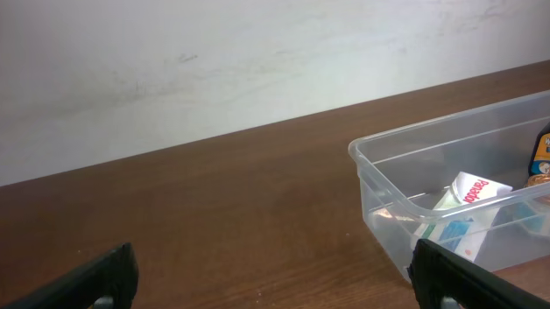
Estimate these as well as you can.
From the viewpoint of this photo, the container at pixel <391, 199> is 9.1 in away.
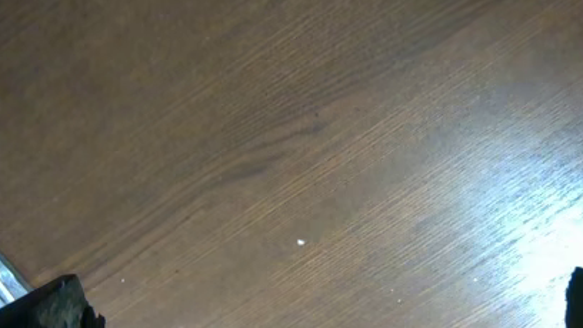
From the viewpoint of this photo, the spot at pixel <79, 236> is 13.3 in away.
